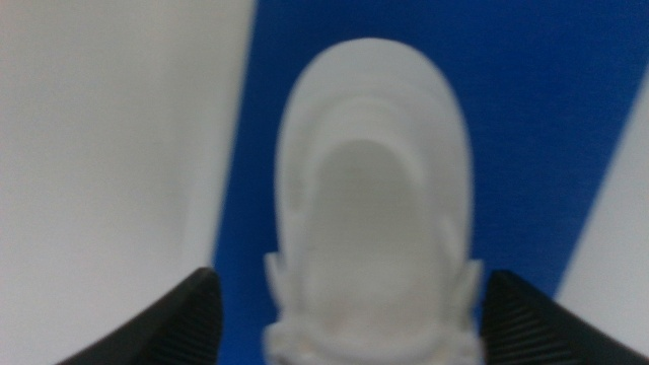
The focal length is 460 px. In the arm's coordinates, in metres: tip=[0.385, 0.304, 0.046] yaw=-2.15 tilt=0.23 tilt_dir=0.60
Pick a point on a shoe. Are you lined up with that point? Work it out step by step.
Shoe: at (370, 193)
Spot straight below the gripper: (359, 275)
Offset right in the image: about 0.002 m
Offset up in the image: about 0.024 m
Image right, in the arm's axes = (cos(yaw), sin(yaw)) = (cos(-2.15), sin(-2.15)) = (-0.547, -0.837)
Image up, in the arm's axes = (-sin(yaw), cos(yaw)) = (0.837, -0.547)
Move = offset right * image right + offset up * image up = 0.002 * (-0.547, -0.837) + 0.024 * (0.837, -0.547) = (0.019, -0.015) m
Target = tip + move = (0.385, 0.304) + (0.019, -0.015) = (0.404, 0.289) m
Distance to move = sqrt(0.019^2 + (-0.015)^2) = 0.024 m
Lined up (within 0.02 m)? 0.024 >= 0.02, so no
